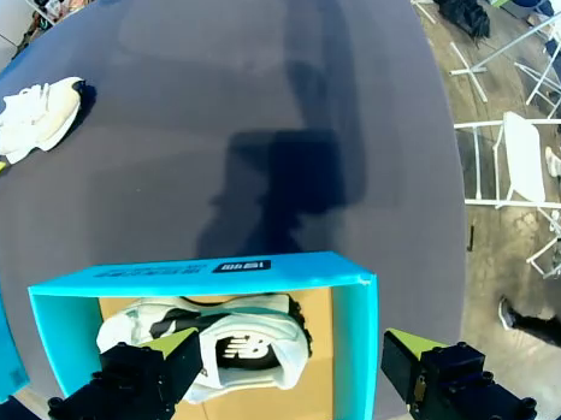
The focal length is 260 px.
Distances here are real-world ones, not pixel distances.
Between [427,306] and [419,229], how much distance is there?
0.405 feet

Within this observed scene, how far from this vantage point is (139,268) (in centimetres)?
27.1

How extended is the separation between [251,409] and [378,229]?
0.337 m

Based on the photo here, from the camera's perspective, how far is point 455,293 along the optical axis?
328 mm

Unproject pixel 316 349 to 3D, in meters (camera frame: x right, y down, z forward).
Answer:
(0.048, 0.194, 0.315)

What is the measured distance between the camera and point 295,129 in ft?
1.086

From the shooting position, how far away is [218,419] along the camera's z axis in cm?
30.0

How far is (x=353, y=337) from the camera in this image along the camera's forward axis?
0.226 m

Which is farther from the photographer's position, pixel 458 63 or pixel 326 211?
pixel 458 63

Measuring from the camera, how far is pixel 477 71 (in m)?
1.150

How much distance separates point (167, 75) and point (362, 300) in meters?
0.401

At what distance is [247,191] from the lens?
0.325 m

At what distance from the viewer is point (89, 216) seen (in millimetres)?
316

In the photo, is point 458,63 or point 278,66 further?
point 458,63

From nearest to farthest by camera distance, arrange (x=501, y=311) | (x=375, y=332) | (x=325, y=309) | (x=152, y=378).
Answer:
(x=152, y=378), (x=375, y=332), (x=325, y=309), (x=501, y=311)

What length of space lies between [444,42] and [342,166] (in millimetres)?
1723

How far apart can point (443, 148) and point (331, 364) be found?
1.231 feet

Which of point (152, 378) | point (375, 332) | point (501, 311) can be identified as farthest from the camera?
point (501, 311)

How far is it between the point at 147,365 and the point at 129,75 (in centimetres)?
44.0

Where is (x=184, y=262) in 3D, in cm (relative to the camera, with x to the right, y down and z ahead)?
(-12.1, 6.4, 30.0)

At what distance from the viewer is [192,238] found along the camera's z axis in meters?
0.320

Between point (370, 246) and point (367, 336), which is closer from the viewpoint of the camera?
point (367, 336)

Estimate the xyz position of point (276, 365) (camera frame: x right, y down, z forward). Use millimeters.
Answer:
(-7, 177, 254)
